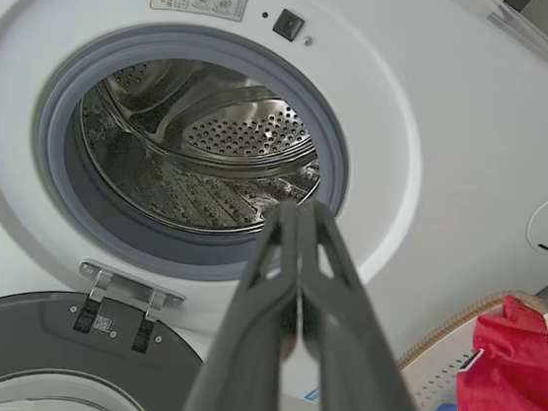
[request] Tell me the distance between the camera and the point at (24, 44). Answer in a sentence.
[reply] In camera coordinates, the point at (24, 44) has a depth of 45.5 centimeters.
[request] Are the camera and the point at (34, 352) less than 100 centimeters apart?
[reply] yes
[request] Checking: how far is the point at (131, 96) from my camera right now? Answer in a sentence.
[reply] The point at (131, 96) appears at a camera distance of 89.9 centimeters.
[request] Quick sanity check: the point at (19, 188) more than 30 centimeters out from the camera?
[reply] yes
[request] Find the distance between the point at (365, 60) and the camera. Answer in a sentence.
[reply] The scene depth at the point at (365, 60) is 45.0 centimeters.
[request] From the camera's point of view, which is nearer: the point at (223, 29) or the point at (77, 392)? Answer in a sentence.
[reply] Between the point at (223, 29) and the point at (77, 392), the one more in the foreground is the point at (223, 29).
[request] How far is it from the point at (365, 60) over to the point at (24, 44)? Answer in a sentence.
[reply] Taking depth into account, the point at (365, 60) and the point at (24, 44) are 31.7 centimeters apart.
